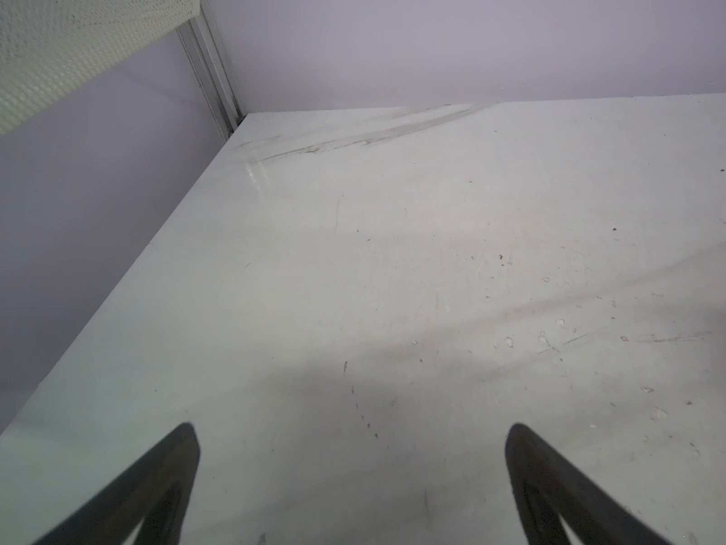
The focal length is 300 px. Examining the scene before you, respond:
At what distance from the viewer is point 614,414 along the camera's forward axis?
153mm

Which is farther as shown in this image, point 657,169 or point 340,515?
point 657,169

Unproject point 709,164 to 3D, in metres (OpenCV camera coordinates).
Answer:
(0.273, -0.080, 0.248)

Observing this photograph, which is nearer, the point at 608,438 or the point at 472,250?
the point at 608,438

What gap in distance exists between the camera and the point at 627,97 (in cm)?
32.2

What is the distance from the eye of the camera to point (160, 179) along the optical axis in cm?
32.1

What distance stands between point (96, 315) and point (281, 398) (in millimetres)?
173

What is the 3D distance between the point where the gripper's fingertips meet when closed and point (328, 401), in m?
0.08

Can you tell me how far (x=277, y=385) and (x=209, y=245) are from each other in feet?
0.48

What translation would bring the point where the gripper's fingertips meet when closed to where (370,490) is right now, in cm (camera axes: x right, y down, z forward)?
(0.7, 4.6, 5.1)

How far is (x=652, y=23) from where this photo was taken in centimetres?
29.7

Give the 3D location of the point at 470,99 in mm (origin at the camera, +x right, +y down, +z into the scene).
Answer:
(127, -191, 363)

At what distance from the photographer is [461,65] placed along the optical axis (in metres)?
0.35

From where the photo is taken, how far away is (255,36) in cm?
36.5

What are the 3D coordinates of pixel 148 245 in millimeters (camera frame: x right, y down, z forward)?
(-196, -23, 275)

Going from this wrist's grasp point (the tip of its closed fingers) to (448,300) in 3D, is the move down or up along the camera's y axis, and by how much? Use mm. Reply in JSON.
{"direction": "up", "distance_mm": 33}

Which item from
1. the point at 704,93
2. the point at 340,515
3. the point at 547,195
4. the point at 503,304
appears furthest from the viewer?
the point at 704,93

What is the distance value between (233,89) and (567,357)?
458 millimetres

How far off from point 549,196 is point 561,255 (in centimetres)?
5.9

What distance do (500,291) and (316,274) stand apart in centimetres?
12.8

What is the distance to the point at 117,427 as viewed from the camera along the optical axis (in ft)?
0.58

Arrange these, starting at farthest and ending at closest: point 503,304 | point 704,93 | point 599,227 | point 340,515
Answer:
point 704,93, point 599,227, point 503,304, point 340,515

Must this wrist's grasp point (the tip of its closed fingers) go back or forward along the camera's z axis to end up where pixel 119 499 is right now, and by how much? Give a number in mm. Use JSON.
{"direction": "back", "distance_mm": 29}

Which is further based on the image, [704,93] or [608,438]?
[704,93]

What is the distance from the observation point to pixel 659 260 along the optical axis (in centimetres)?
20.2

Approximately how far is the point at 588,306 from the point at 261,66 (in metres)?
0.43

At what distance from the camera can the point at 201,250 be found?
0.26 metres
